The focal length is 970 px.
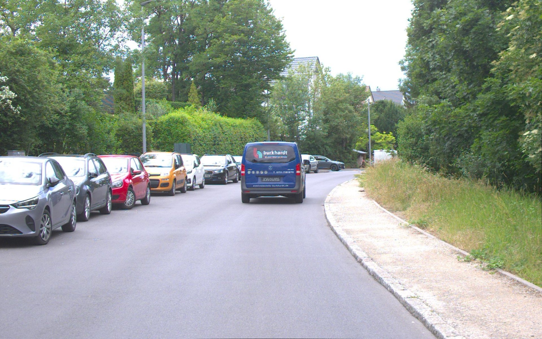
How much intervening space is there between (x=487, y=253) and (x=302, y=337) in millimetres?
5460

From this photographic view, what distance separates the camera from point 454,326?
8285 millimetres

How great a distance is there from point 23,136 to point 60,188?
12.9 metres

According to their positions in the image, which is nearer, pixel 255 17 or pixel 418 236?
pixel 418 236

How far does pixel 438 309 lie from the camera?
366 inches

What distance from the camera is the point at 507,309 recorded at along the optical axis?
9.22 meters

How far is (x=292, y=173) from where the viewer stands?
28.1m

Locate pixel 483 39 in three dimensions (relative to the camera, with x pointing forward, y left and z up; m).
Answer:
(22.44, -4.97, 2.91)

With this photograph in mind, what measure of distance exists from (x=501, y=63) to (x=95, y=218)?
9244 millimetres

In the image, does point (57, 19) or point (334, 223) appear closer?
point (334, 223)

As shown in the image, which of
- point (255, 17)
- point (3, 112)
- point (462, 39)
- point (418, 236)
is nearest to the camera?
point (418, 236)

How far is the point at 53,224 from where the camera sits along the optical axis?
15.9m

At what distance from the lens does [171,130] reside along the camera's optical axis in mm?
54443

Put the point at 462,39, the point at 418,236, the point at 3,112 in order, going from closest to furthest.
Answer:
1. the point at 418,236
2. the point at 462,39
3. the point at 3,112

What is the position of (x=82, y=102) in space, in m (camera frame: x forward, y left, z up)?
(35.06, 6.76, 2.30)

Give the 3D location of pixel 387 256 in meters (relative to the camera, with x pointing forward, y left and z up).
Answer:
(14.09, -1.72, -1.30)

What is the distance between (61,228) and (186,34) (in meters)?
63.6

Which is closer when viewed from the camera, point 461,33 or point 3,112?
point 461,33

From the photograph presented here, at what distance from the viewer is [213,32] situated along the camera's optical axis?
7368cm

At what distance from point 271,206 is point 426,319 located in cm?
1873

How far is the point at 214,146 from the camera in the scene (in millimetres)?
57015

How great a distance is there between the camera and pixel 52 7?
3833 cm

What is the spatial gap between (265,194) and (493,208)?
459 inches
